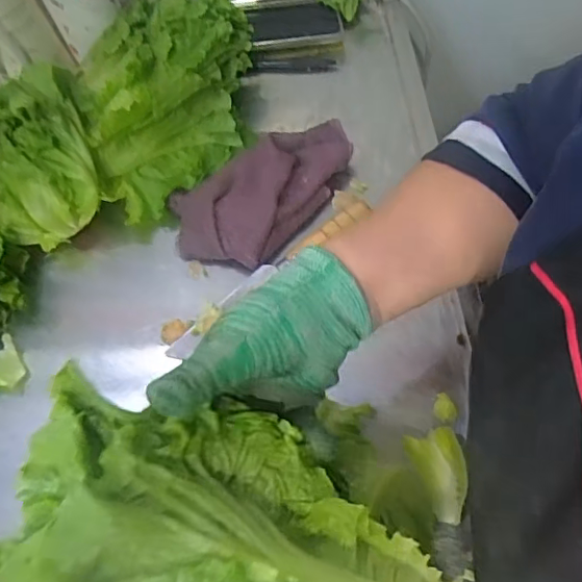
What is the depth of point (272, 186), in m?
0.53
